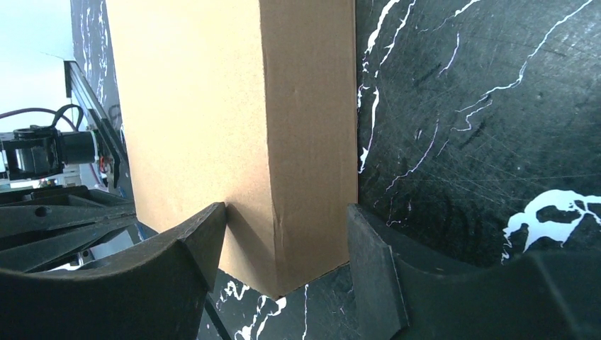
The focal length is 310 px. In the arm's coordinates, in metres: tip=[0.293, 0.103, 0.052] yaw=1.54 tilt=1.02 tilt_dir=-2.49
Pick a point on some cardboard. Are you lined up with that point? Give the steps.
Cardboard: pixel (237, 81)
Spot straight below the gripper: (284, 209)
Error right in the image ≈ -0.005 m
Error up in the image ≈ 0.059 m
Image right, in the arm's axes = (cos(yaw), sin(yaw)) = (cos(1.54), sin(1.54)) = (0.031, 1.000)
Image up, in the arm's axes = (-sin(yaw), cos(yaw)) = (-1.000, 0.031)
Move = error right × image right + error up × image up = -0.005 × (0.031, 1.000) + 0.059 × (-1.000, 0.031) = (-0.059, -0.003) m
New position = tip + move = (0.293, 0.103) + (-0.059, -0.003) = (0.234, 0.100) m
Length of the move = √((-0.059)² + (-0.003)²) = 0.059 m
Lined up (within 0.02 m)? 0.059 ≥ 0.02, so no
